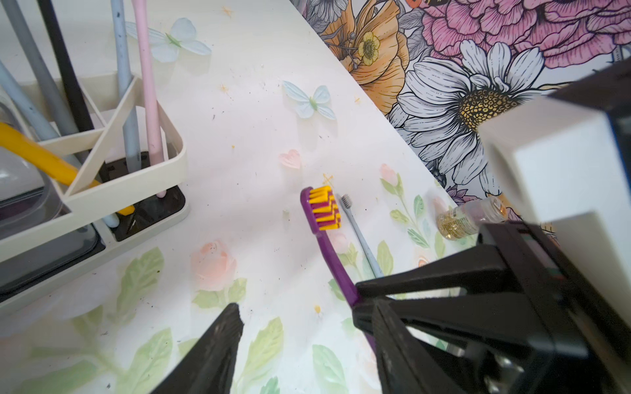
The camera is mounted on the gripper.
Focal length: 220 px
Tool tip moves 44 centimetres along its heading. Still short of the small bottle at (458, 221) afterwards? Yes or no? No.
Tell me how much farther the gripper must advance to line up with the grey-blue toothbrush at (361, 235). About 20.9 centimetres.
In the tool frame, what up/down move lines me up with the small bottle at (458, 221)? 13.5 centimetres down.
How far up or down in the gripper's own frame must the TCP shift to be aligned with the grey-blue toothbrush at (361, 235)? 12.1 centimetres down.
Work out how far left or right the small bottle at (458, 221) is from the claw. 26.6 centimetres to the right.
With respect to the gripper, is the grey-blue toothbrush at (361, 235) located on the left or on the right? Right.
